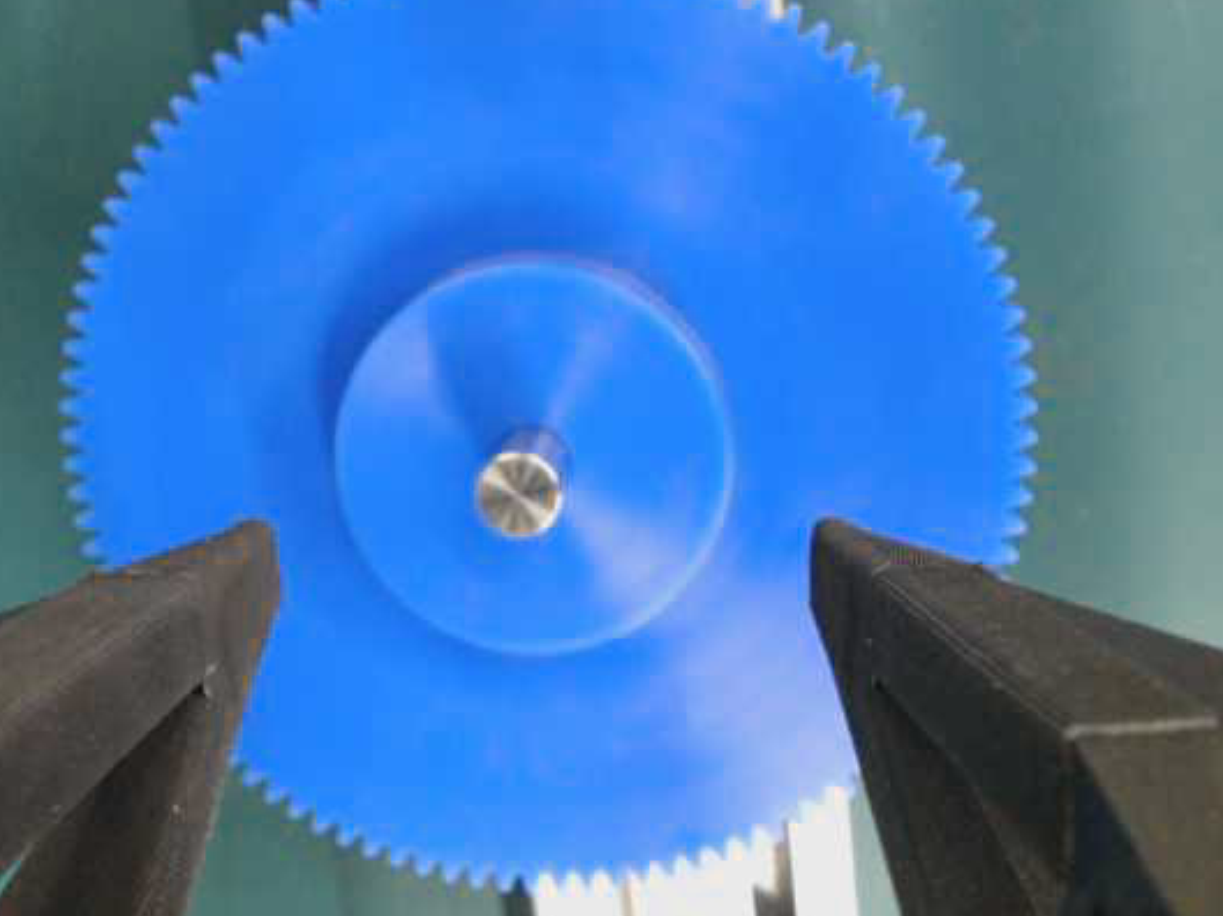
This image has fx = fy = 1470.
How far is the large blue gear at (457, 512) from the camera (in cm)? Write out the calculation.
Physical size: about 14.6 cm
Edges: (264, 775), (811, 32)
Apparent size = sqrt((811 - 264)^2 + (775 - 32)^2) = 923 px
Distance from the camera = focal length * physical size / apparent size = 1470 * 14.6 / 923 = 23.3 cm
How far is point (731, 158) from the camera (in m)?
0.21
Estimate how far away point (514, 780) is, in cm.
24.1
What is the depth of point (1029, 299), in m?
0.27
